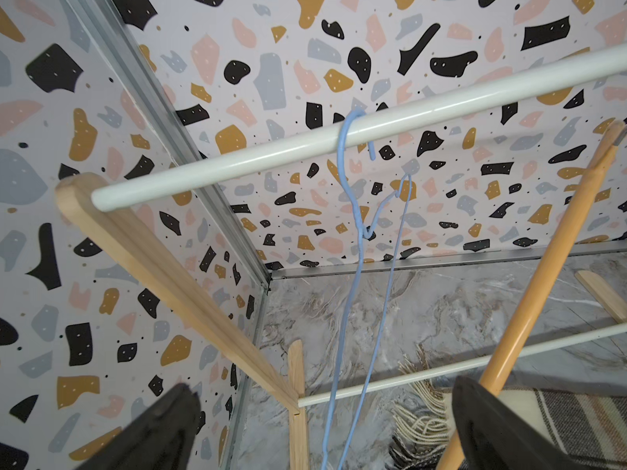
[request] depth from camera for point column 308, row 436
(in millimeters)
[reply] about 430 mm
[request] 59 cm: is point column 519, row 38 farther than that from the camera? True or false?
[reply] false
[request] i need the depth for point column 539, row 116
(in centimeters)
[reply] about 38.1 cm
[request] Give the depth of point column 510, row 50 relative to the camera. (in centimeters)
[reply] about 32.9 cm
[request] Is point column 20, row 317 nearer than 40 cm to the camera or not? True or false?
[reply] true
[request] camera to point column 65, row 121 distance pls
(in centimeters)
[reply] about 32.1 cm
